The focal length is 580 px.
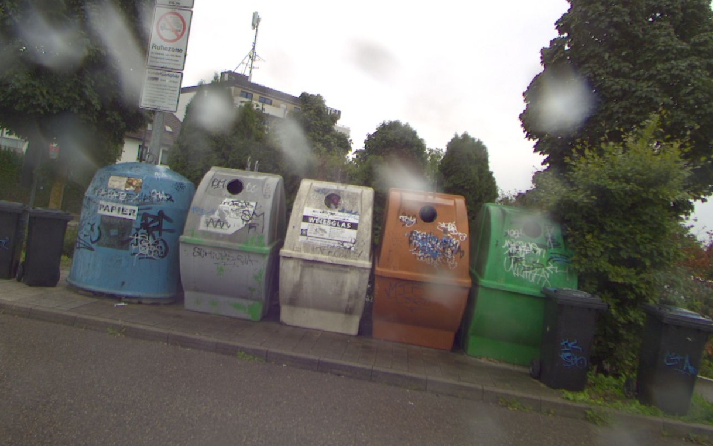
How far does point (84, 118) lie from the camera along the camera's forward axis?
9.53 metres

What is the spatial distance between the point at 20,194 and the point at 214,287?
93.2ft

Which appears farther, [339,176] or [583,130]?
[583,130]

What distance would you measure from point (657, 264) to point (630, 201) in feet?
2.82

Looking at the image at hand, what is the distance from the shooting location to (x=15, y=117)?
9.58 m

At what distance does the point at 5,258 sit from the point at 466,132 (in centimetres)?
627

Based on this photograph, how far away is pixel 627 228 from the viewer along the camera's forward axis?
20.5 feet

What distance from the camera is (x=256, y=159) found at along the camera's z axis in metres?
8.44

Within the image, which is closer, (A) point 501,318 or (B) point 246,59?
(A) point 501,318

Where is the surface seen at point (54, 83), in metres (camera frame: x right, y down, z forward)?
(-5.01, -2.22, 9.16)

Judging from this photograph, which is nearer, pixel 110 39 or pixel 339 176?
pixel 339 176

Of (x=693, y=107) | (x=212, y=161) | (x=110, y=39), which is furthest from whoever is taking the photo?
(x=110, y=39)

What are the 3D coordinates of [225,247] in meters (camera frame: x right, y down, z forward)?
(-1.45, 0.25, 6.27)

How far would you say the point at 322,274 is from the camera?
6.38 metres

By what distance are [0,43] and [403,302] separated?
753 centimetres

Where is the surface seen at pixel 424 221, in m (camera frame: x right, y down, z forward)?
(0.73, -0.01, 6.37)

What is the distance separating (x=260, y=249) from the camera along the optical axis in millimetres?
6285

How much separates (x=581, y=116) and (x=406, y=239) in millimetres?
5486

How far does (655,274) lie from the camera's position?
633 centimetres

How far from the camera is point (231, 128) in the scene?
862cm

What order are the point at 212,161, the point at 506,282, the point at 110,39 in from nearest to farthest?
the point at 506,282 < the point at 212,161 < the point at 110,39

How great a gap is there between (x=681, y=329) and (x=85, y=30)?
8.92 meters

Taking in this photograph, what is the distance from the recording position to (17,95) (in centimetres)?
875
